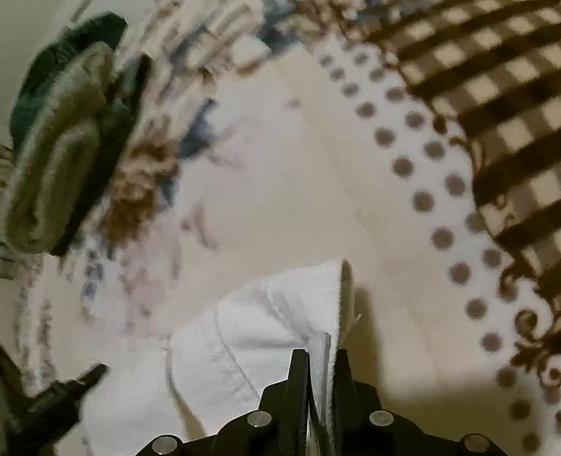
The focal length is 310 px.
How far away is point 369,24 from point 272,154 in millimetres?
135

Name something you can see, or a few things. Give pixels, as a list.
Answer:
- white pants [261, 332]

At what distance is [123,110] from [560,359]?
1.708ft

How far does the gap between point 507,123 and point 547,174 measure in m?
0.04

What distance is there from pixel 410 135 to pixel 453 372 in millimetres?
129

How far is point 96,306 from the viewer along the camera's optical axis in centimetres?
32.8

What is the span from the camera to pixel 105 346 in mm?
293

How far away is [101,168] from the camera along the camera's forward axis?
400mm

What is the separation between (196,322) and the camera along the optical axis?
0.20m

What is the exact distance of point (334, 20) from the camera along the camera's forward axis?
0.732ft

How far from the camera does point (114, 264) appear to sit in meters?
0.31

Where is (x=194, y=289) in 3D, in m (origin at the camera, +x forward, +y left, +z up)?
(0.219, 0.065, -0.044)

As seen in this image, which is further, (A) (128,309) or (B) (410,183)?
(A) (128,309)

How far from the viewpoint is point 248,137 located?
9.05 inches

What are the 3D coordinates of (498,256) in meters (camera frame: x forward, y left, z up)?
(0.119, -0.103, -0.010)

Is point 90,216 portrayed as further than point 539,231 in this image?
Yes

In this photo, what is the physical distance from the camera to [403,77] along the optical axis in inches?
6.71

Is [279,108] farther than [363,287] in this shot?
Yes
